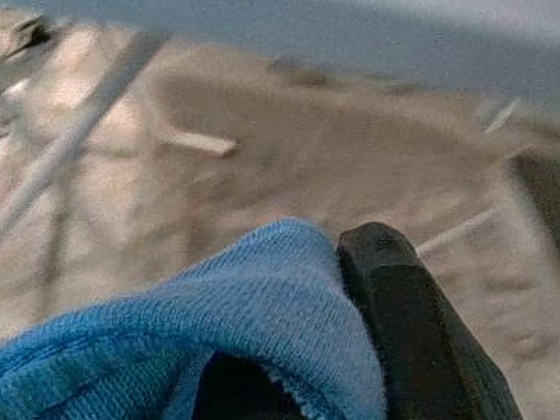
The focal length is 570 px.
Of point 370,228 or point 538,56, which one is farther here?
point 538,56

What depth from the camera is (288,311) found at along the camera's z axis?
61mm

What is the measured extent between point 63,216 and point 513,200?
72.0cm

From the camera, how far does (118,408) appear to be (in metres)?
0.072

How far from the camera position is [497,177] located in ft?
2.588

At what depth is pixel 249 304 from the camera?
0.061 meters

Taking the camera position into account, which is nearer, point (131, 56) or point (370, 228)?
point (370, 228)

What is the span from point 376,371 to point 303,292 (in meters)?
0.012

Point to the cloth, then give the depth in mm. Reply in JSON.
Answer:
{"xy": [236, 334], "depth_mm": 57}

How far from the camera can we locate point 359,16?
0.258 metres

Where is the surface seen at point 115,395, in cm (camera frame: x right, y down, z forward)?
(-2.1, 2.4, 7.2)

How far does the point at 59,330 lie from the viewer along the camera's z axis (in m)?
0.069

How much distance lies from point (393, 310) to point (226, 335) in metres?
0.022

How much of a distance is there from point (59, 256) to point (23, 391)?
917 millimetres

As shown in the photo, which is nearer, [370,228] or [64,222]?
[370,228]

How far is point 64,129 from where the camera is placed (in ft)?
1.792

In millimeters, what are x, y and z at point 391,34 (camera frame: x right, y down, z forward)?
(52, -83, 266)

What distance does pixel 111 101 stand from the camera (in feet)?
1.675
